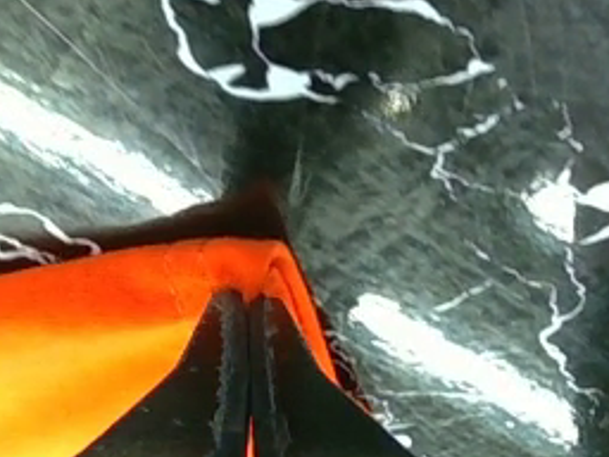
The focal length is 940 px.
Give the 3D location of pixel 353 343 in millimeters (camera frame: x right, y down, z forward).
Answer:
(9, 21, 170)

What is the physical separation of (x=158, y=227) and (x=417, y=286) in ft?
0.15

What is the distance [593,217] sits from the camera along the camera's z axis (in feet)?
0.48

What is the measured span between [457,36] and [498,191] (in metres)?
0.03

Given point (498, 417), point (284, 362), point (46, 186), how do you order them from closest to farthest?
point (284, 362) → point (46, 186) → point (498, 417)

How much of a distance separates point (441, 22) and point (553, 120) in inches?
0.93

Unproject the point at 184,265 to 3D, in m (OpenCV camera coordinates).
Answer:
(-0.019, 0.006, 0.148)

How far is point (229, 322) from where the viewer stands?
131 mm

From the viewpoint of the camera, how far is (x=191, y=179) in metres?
0.14

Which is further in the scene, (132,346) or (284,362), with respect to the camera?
(132,346)

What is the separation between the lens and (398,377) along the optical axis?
178 mm

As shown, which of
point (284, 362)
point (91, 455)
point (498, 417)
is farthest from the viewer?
point (498, 417)

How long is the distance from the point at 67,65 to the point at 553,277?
8.5 centimetres

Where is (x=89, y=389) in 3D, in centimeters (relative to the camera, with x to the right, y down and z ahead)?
(-3.6, 2.6, 15.3)

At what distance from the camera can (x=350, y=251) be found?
0.15 m

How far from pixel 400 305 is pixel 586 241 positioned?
33mm

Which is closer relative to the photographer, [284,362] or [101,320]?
[284,362]

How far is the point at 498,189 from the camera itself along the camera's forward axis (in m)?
0.14

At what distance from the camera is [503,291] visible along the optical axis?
0.523 ft

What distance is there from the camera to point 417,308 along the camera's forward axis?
16.3cm

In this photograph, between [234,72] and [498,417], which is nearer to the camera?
[234,72]

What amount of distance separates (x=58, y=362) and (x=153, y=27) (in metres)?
0.06

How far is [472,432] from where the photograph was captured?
0.19 m
